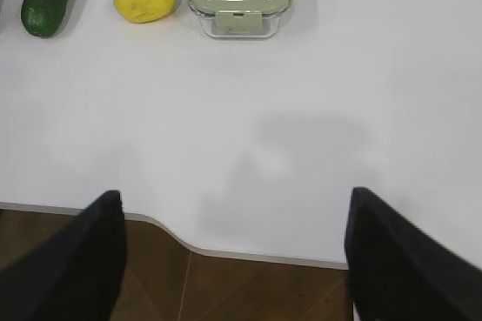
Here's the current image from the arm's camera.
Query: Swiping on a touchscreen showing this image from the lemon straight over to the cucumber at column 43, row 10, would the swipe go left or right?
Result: left
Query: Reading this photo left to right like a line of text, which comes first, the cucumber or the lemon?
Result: the cucumber
